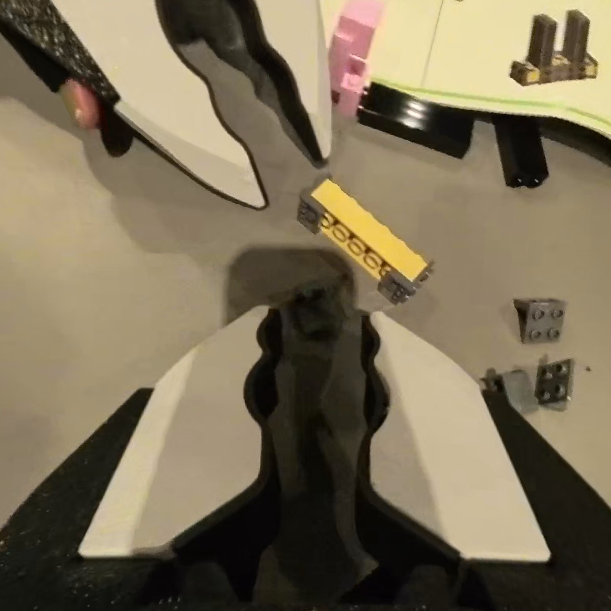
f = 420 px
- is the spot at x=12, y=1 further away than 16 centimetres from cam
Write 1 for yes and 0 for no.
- 0
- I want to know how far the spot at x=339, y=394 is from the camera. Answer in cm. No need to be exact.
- 15 centimetres
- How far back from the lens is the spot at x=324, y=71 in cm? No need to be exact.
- 15 centimetres
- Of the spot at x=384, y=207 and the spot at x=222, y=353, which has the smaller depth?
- The spot at x=222, y=353
